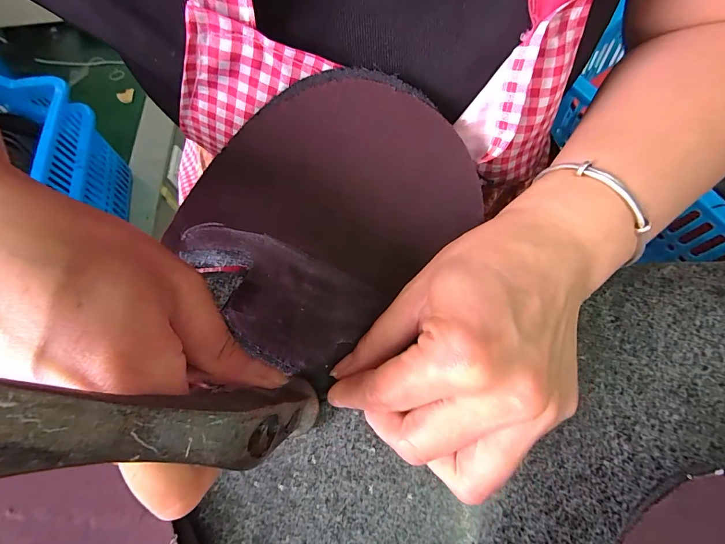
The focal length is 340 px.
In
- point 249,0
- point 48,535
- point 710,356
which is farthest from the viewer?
point 710,356

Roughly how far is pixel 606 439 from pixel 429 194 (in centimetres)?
15.8

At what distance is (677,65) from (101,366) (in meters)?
0.283

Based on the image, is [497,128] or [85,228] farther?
[497,128]

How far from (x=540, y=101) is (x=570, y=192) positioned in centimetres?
5.4

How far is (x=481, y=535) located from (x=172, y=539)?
0.468ft

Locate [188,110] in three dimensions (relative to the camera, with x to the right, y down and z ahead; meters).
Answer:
(-0.092, -0.086, 0.182)

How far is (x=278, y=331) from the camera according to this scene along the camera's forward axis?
200 millimetres

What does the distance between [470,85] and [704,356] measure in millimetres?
196

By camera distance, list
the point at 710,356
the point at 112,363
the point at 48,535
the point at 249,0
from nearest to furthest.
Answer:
the point at 112,363 → the point at 249,0 → the point at 48,535 → the point at 710,356

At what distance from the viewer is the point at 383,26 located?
160mm

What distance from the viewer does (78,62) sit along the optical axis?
64.79 inches

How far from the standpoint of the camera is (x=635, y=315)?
7.92 inches

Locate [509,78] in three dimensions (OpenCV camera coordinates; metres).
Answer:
(0.069, -0.091, 0.163)

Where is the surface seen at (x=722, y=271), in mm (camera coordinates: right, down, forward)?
(219, -1, 209)

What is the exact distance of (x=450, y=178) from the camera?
0.186 metres

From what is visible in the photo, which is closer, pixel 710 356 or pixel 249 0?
pixel 249 0

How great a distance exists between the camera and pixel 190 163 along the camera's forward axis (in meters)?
0.393

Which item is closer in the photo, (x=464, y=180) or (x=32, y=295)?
(x=32, y=295)

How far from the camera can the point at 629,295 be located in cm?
20.6

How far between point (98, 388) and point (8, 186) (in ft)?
0.252

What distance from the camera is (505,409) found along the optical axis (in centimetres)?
12.3

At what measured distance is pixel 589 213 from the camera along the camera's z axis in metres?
0.156
